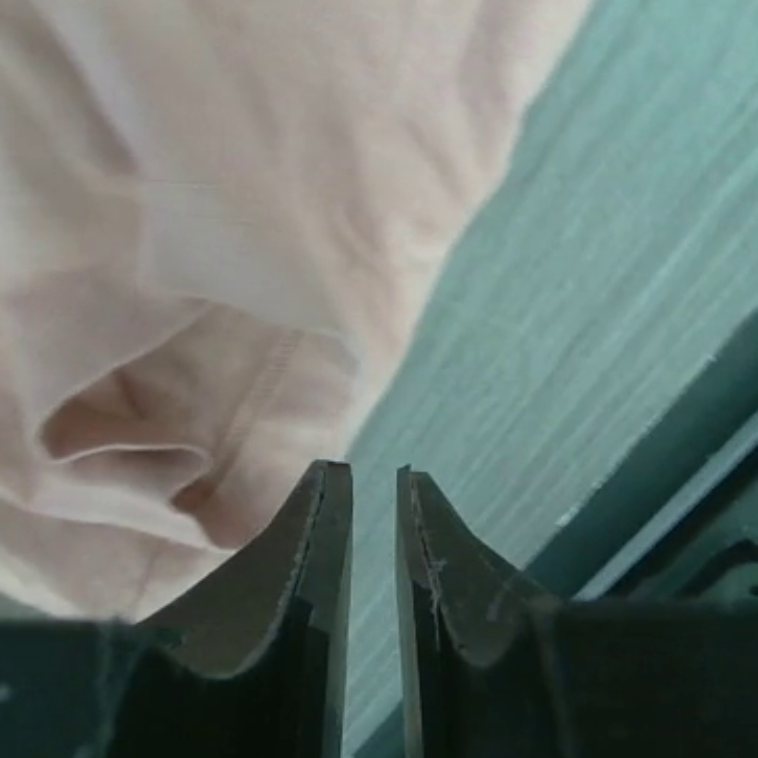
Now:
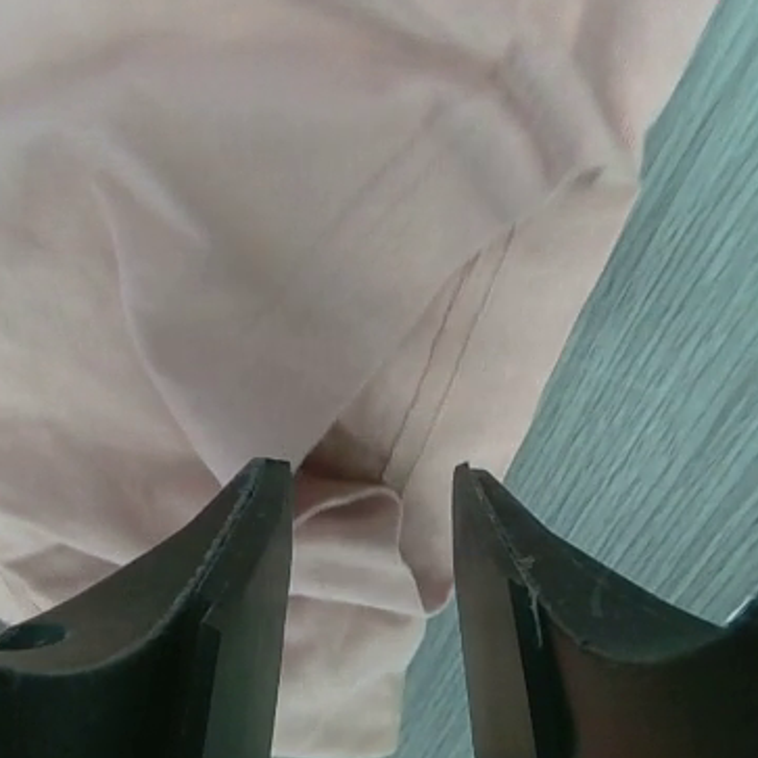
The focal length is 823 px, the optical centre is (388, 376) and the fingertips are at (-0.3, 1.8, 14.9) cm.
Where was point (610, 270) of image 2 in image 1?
[485, 223]
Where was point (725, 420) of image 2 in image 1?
[569, 356]
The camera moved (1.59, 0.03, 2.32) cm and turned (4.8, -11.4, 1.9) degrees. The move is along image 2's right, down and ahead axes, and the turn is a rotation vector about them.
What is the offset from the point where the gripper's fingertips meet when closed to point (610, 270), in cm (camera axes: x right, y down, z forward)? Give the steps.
In image 1: (485, 223)
Lens distortion: small
Without the rotation = (485, 223) rotated by (-4.8, 11.4, -1.9) degrees = (651, 282)
Parallax in x = 651 − 610 = 41 px
Pixels from centre = 651 − 388 = 263 px
Depth = (focal length × move right − pixels from centre × move ahead) ÷ parallax = (823 × 1.59 − 263 × 2.32) ÷ 41 = (1308.57 − 610.16) ÷ 41 = 698.41 ÷ 41 = 17.0 cm
Right of the camera = (x − centre x) × depth ÷ focal length = (610 − 388) × 17.0 ÷ 823 = 4.6 cm
Down from the camera = (y − centre y) × depth ÷ focal length = (270 − 376) × 17.0 ÷ 823 = -2.2 cm
Offset = (right, down, depth) − fingertips = (4.6, -2.2, 17.0) − (-0.3, 1.8, 14.9) = (4.9, -4.0, 2.1) cm
Between the fingers? no
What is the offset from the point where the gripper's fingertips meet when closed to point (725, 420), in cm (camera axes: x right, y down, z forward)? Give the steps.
In image 1: (569, 356)
Lens distortion: small, but there's too little parallax to triangulate reliably
Estimated depth ≈ 18.9 cm
Right of the camera = (x − centre x) × depth ÷ focal length = (725 − 388) × 18.9 ÷ 823 = 7.7 cm
Down from the camera = (y − centre y) × depth ÷ focal length = (420 − 376) × 18.9 ÷ 823 = 1.0 cm
Offset = (right, down, depth) − fingertips = (7.7, 1.0, 18.9) − (-0.3, 1.8, 14.9) = (8.0, -0.8, 4.0) cm
Between the fingers? no
